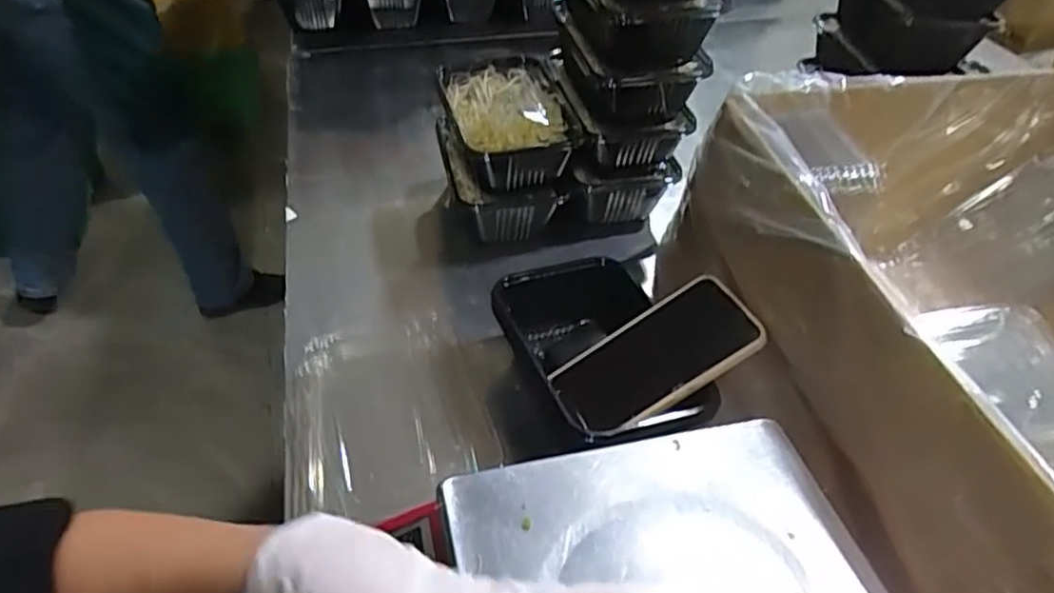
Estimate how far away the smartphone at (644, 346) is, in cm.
52.3
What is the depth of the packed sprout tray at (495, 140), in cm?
70.2
